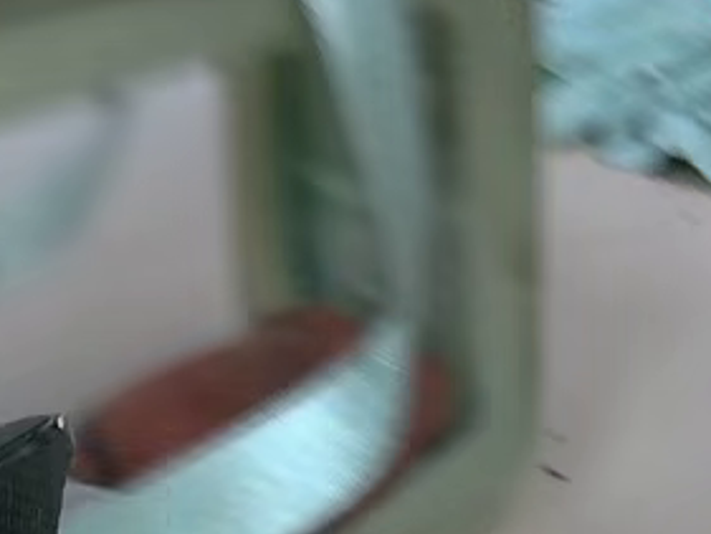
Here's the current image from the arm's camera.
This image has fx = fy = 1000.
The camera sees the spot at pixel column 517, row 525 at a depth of 10 in.
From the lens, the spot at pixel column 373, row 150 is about 8 in away.
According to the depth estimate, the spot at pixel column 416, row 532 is 9 in from the camera.
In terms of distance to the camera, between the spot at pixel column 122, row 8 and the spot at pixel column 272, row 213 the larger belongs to the spot at pixel column 272, row 213.
